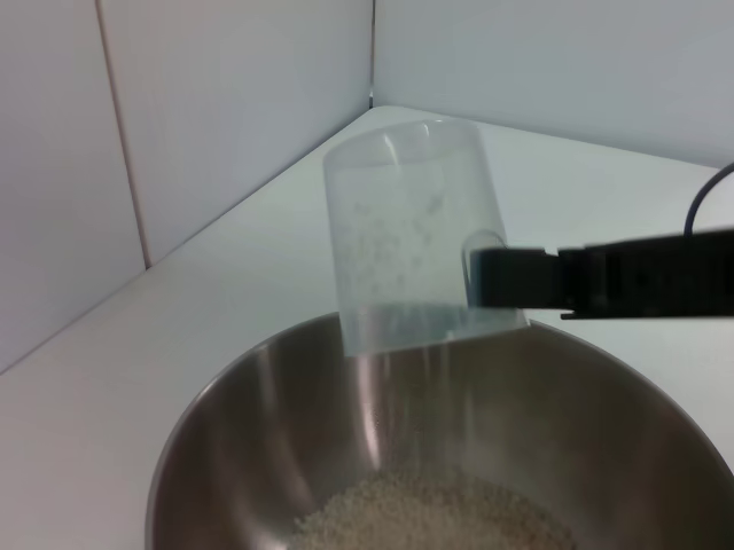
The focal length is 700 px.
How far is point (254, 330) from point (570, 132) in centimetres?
42.9

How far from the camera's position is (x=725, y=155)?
26.29 inches

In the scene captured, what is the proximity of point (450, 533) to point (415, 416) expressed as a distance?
0.06 meters

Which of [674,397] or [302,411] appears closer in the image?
[302,411]

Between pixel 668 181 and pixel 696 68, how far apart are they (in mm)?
105

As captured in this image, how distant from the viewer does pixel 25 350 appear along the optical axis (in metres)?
0.45

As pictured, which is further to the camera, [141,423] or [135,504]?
[141,423]

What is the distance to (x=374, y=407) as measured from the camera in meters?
0.36

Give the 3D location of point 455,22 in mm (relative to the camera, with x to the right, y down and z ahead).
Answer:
(100, -265, 728)

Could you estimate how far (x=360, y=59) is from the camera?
0.77m

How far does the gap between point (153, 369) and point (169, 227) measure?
0.459 ft

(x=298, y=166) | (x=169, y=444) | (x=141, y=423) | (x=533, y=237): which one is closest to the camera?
(x=169, y=444)

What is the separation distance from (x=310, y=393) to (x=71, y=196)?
8.55 inches

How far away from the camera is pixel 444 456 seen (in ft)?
1.21

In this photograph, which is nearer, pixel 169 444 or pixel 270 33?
pixel 169 444

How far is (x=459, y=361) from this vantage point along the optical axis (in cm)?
35.9

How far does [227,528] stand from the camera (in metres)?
0.31

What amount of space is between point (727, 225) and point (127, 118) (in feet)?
1.57

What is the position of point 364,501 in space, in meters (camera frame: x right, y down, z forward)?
(0.002, 0.114, 0.357)

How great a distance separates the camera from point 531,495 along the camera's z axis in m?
0.35

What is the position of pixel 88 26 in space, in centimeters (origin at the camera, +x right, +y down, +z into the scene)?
(-16.1, -15.0, 42.0)

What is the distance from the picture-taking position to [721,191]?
631 millimetres

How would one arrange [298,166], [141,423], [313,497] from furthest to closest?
[298,166]
[141,423]
[313,497]
